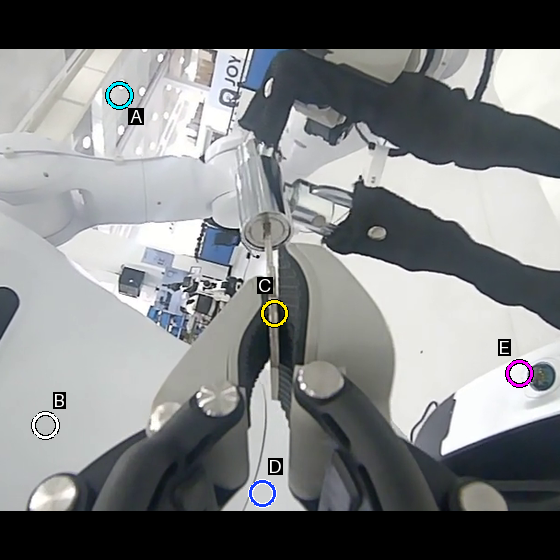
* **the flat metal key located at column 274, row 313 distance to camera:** 0.111 m
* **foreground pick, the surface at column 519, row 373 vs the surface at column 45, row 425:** The surface at column 45, row 425
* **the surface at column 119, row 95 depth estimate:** 5.460 m
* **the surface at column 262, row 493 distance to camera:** 0.410 m
